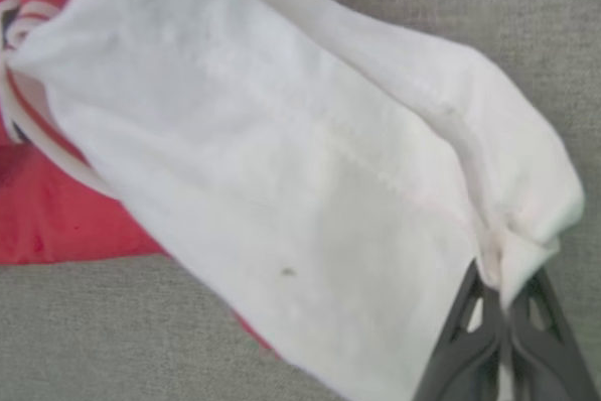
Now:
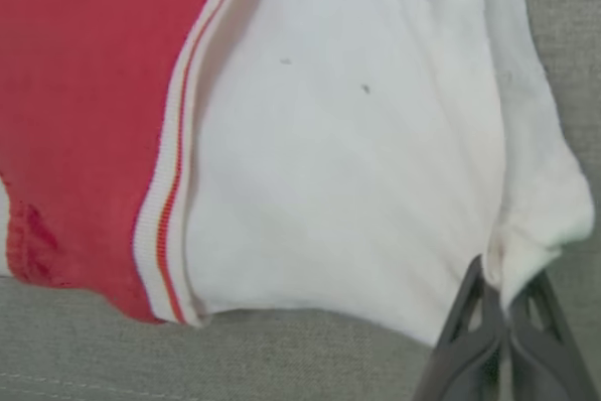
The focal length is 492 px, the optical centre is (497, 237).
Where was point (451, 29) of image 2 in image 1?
hidden
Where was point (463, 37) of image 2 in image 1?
hidden
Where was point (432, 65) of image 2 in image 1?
hidden
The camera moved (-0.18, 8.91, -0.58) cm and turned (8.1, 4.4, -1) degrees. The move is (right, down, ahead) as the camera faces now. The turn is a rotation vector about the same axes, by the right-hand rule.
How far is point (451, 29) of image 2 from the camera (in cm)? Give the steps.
Same point in image 1: hidden, so can't triangulate
Depth by eye: about 12.7 cm
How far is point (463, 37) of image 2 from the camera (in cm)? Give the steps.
Same point in image 1: hidden, so can't triangulate
Depth by eye: about 12.7 cm
